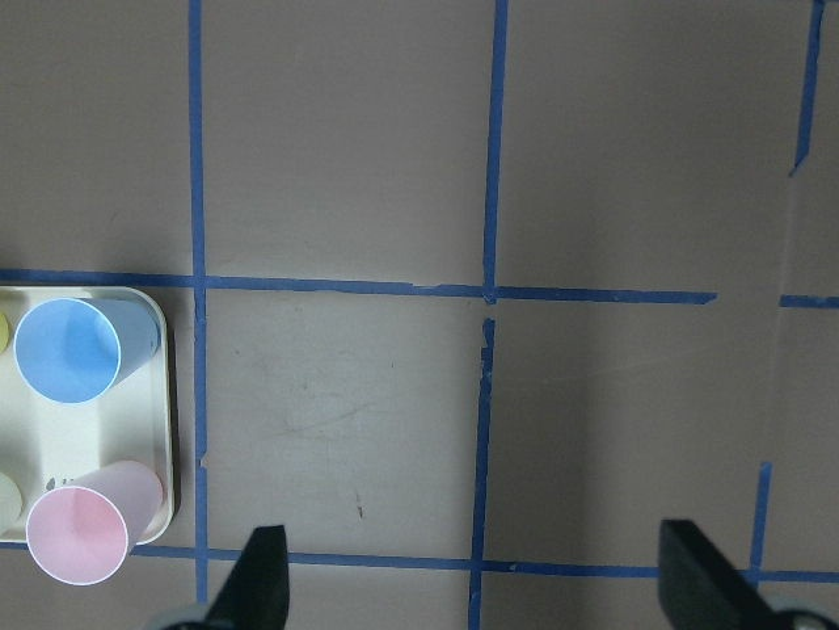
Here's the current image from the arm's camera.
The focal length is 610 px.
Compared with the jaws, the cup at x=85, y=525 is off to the left.
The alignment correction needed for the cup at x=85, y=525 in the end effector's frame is 28 cm left and 14 cm down.
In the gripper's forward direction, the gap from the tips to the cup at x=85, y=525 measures 30 cm.
